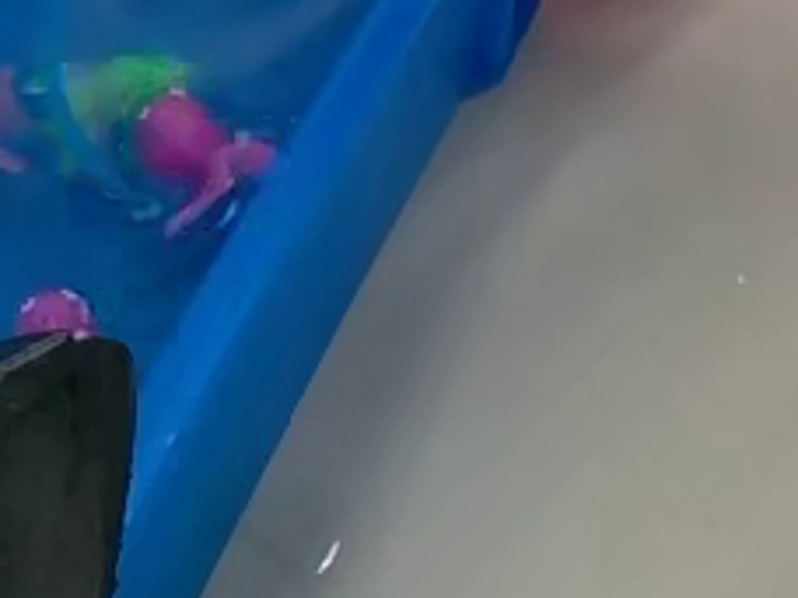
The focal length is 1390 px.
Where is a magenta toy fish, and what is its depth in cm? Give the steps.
Location: (183, 148)
Edge pixels: (154, 102), (224, 198)
Size in pixels = √((224 - 154)² + (198 - 102)²) = 119 px
Real size ≈ 2.7 cm
Distance from the camera = focal length × real size / size in pixels = 1390 × 2.7 / 119 = 31.5 cm
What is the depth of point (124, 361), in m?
0.098
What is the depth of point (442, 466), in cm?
29.5
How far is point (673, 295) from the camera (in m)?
0.333
